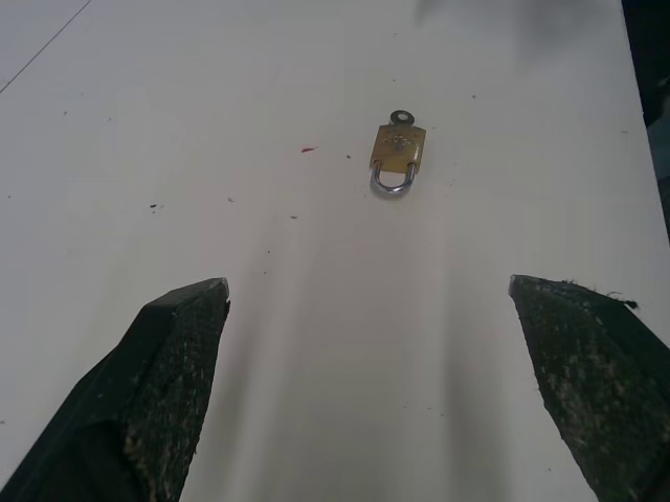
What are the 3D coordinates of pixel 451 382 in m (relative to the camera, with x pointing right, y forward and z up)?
(0.039, 0.138, -0.043)

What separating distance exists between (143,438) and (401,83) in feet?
0.677

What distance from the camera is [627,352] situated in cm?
6.3

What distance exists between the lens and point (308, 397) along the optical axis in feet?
0.456

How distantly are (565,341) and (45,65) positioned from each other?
0.320 metres

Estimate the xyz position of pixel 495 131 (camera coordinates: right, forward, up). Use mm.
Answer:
(76, 192, 58)

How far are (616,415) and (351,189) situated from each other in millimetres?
136

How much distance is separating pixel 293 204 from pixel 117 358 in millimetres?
125

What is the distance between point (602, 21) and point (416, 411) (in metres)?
0.239

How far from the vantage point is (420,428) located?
0.132m

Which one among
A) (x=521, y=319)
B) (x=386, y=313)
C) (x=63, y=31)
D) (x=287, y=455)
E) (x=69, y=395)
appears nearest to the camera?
(x=69, y=395)

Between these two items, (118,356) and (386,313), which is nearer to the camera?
(118,356)

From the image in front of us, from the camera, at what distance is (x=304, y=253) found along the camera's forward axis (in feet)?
0.554

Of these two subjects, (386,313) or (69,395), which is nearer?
(69,395)

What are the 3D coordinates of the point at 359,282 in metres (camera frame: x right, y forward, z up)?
(0.010, 0.160, -0.012)

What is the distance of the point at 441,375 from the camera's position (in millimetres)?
139

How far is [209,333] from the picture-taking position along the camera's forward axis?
90 mm

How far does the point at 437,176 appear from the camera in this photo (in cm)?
18.2

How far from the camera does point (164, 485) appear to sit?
0.218 ft

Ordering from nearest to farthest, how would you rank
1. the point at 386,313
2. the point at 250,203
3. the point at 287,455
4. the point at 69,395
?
the point at 69,395 → the point at 287,455 → the point at 386,313 → the point at 250,203

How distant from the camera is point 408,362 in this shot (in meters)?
0.143

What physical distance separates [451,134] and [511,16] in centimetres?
10.5
